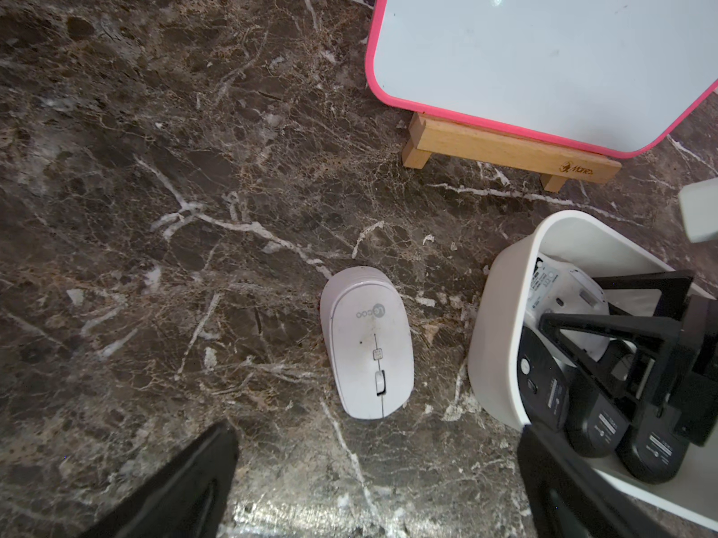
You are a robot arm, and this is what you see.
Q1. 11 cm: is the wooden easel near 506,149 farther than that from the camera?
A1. Yes

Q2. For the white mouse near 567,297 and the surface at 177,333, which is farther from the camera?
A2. Farther: the white mouse near 567,297

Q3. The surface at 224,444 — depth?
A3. Approximately 8.7 cm.

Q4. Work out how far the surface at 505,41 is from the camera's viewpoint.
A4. Approximately 18.4 cm.

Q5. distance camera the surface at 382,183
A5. It's about 25.3 cm away.

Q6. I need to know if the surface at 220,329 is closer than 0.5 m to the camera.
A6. Yes

